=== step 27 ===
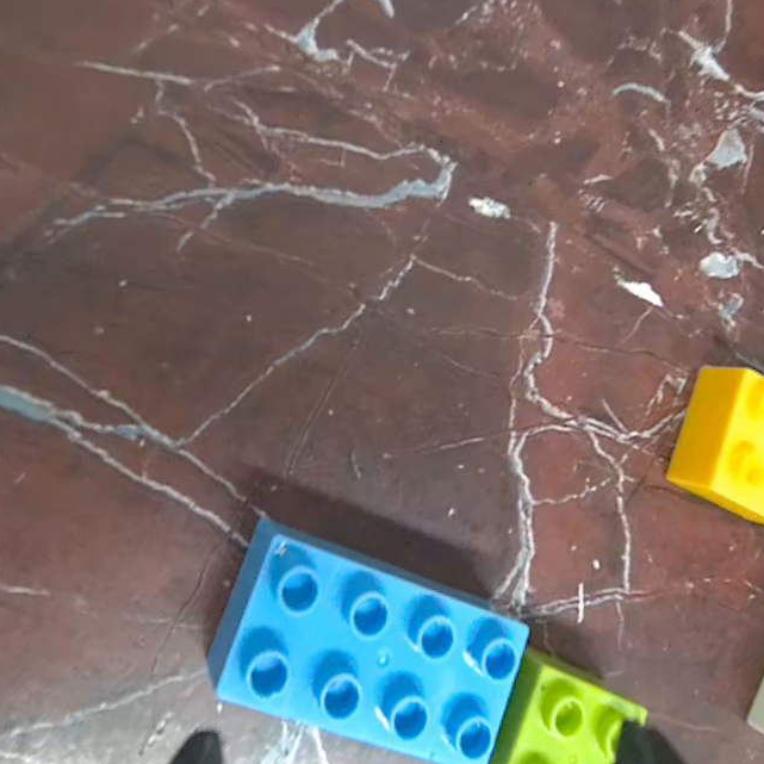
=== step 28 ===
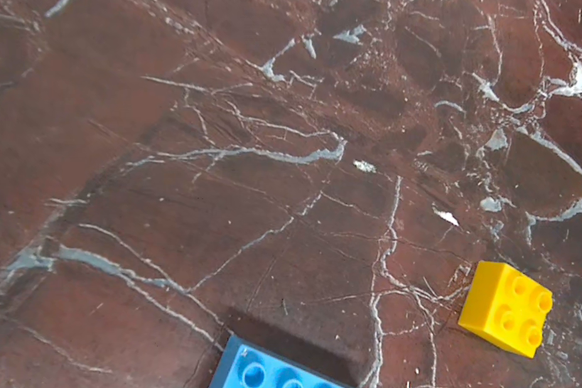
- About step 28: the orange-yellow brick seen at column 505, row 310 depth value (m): 0.217
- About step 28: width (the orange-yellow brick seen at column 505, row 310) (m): 0.037
